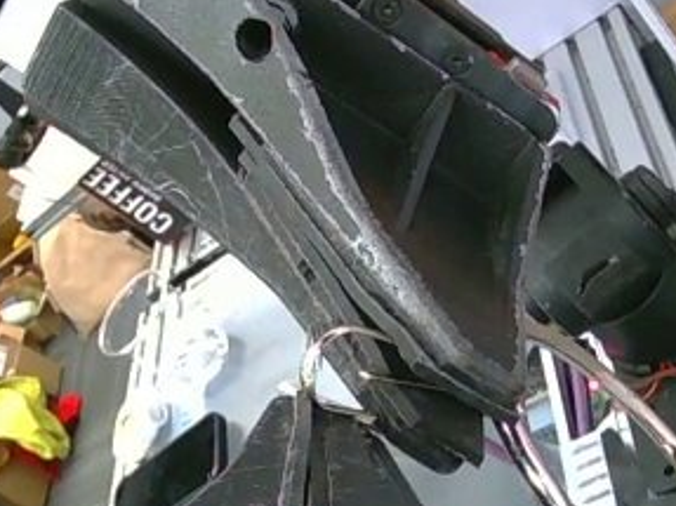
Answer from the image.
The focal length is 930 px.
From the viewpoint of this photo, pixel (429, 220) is 16.7 cm away.
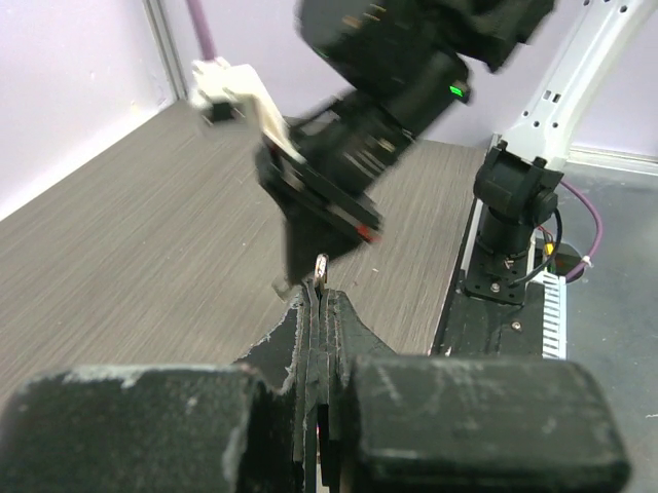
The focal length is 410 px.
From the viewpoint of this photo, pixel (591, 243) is 55.4 cm away.
